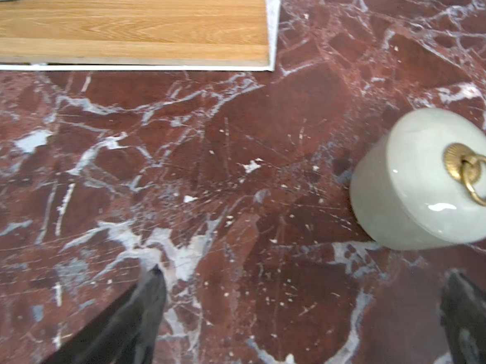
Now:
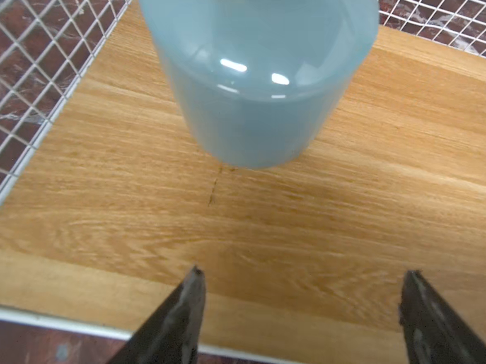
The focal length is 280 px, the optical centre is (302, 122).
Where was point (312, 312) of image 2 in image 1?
[80, 38]
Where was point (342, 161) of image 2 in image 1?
out of view
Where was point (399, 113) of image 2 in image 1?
out of view
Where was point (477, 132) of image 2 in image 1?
out of view
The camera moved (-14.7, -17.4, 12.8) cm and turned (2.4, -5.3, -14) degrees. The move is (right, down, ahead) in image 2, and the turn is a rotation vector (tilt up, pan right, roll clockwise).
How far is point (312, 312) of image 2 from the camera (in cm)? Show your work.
Match in image 1: (80, 38)
Lens distortion: small, but non-square pixels can throw off triangulation
Depth by eye ~ 12.4 cm
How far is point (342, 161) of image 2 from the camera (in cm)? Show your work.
Match in image 1: out of view, so can't triangulate
Depth by eye ~ 15.4 cm
